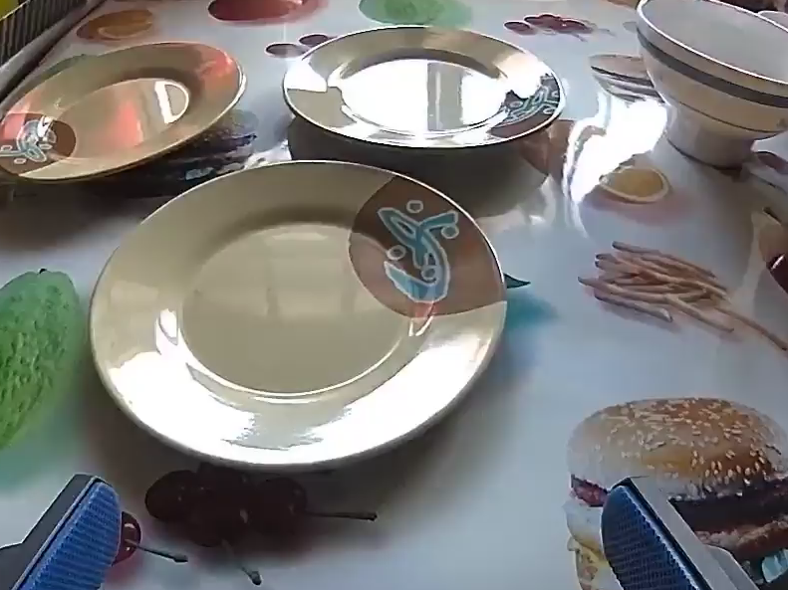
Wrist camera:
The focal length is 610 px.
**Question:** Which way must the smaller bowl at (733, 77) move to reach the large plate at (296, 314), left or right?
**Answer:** left

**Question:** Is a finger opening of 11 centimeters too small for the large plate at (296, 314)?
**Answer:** yes

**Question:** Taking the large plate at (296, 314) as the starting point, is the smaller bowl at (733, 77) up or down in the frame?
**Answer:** up

